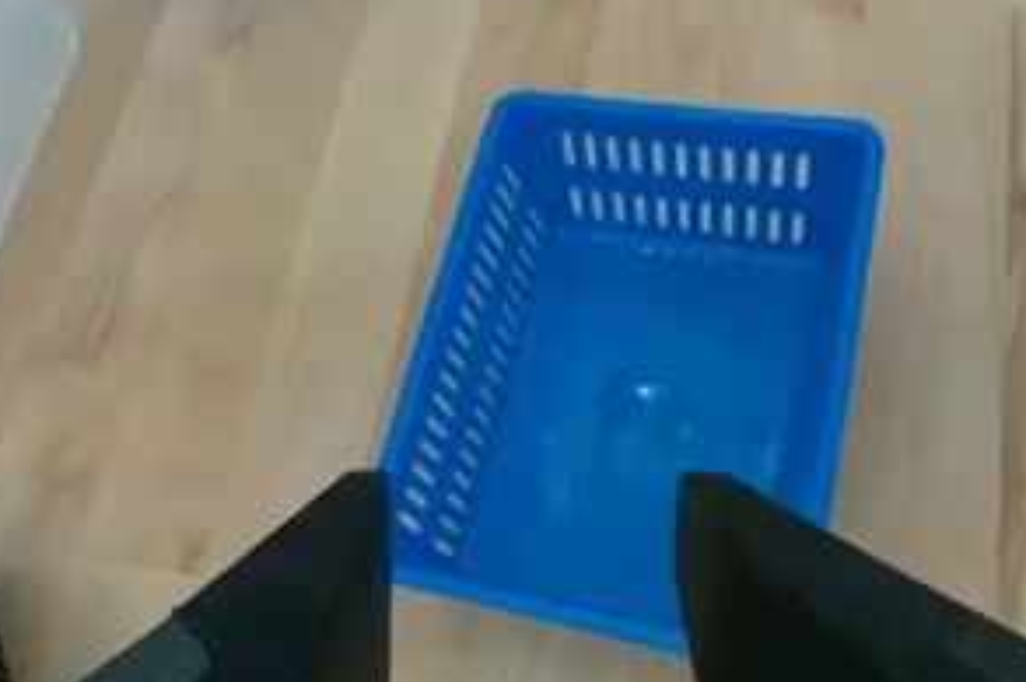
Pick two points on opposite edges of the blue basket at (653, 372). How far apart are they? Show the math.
Real size ≈ 11.3 cm
Opposite edges: (420, 325), (848, 399)
Size in pixels = √((848 − 420)² + (399 − 325)²) = 434 px
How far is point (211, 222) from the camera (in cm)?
42.4
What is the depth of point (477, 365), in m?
0.339
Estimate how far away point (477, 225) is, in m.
0.330
